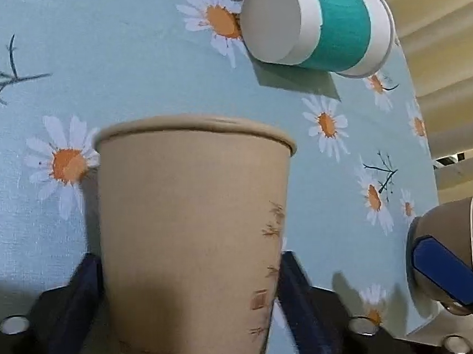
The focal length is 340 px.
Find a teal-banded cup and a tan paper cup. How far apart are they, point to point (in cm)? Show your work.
Teal-banded cup: pixel (295, 21), depth ~ 16.6 cm
Tan paper cup: pixel (194, 191), depth ~ 8.4 cm
Difference across the image ~ 10.3 cm
Depth difference = 16.6 - 8.4 = 8.2 cm
Distance = sqrt(difference across the image**2 + depth difference**2) = sqrt(10.3**2 + 8.2**2) = 13.2 cm
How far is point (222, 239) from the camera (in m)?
0.086
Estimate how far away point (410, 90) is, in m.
0.374
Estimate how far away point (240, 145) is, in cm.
8.7
